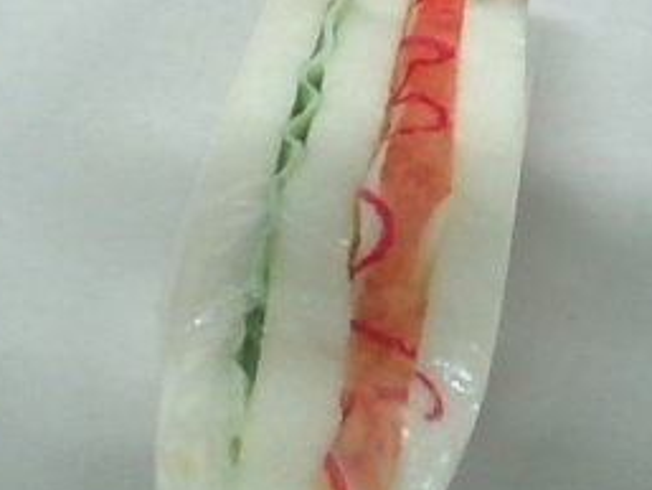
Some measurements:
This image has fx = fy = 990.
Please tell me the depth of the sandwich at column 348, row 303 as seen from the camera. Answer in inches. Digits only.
5.7
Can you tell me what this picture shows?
A close-up of a layered white-bread sandwich in clear plastic wrap, with green and orange-red fillings, against a plain pale surface.
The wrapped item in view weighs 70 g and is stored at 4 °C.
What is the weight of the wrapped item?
70 g
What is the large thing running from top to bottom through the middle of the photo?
It's a sandwich wrapped in clear plastic.
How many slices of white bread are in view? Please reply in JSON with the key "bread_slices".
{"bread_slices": 3}
